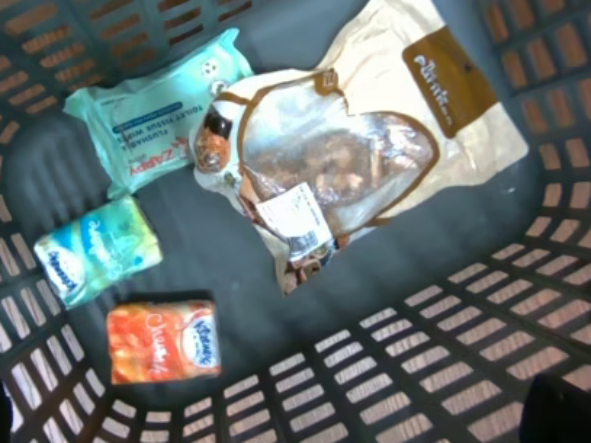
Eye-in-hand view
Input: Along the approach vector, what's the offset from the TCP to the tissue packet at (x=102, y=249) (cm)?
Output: Close to 21 cm.
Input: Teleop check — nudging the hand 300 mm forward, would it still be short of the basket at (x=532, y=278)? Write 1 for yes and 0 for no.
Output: 0
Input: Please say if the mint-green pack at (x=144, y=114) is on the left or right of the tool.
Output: For the mint-green pack at (x=144, y=114), it's left.
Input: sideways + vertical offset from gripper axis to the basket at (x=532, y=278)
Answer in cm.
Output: The alignment correction needed for the basket at (x=532, y=278) in the gripper frame is 18 cm to the right and 8 cm down.
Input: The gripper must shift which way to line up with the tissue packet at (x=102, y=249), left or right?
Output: Pretty sure it's left.
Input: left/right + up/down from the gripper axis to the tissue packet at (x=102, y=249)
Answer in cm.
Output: The gripper should go 9 cm to the left and 7 cm down.
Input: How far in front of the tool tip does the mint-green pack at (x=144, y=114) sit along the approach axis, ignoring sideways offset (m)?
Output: About 0.24 m.
